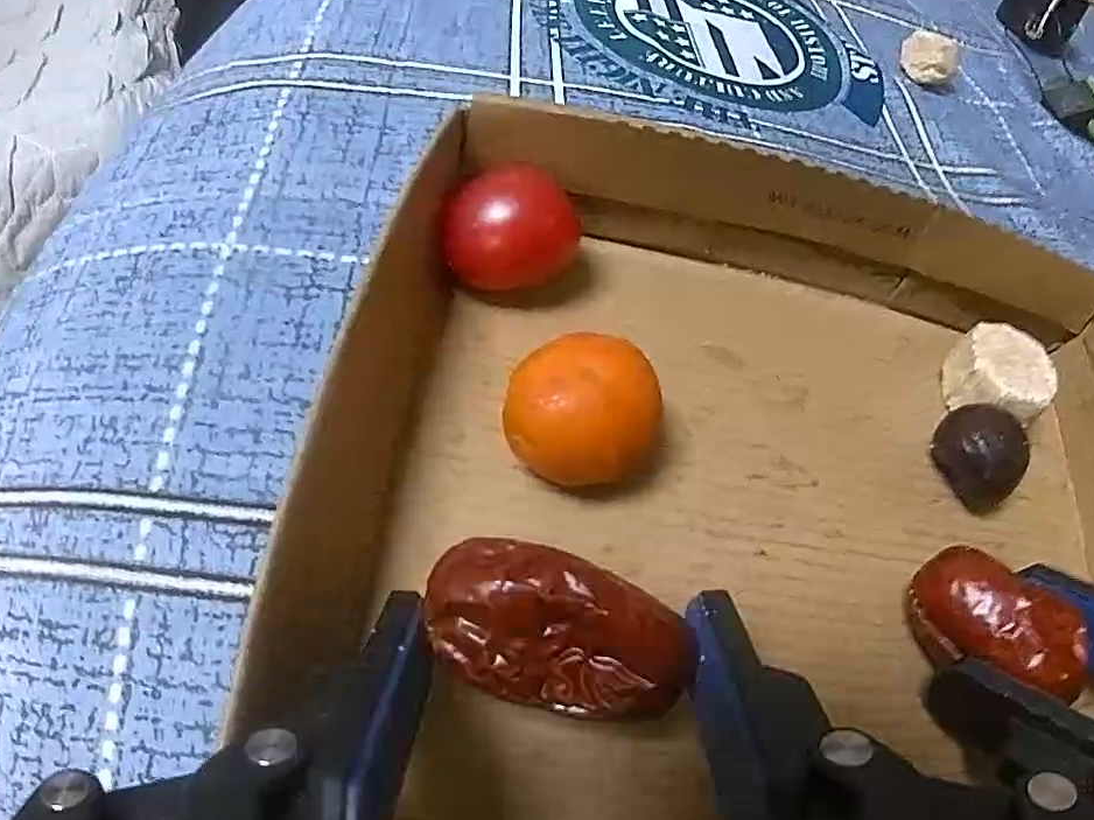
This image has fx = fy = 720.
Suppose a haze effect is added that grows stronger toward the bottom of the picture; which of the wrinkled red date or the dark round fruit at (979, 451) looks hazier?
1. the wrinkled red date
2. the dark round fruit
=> 1. the wrinkled red date
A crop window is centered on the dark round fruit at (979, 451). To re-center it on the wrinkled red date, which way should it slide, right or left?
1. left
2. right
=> 1. left
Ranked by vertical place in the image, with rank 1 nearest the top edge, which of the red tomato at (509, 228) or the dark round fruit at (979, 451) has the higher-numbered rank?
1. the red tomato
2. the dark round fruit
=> 2. the dark round fruit
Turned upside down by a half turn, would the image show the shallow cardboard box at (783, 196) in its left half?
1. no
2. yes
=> 2. yes
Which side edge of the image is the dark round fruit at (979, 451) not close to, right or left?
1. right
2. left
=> 2. left
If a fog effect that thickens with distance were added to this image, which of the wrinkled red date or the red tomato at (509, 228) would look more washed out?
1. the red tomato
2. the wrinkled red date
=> 1. the red tomato
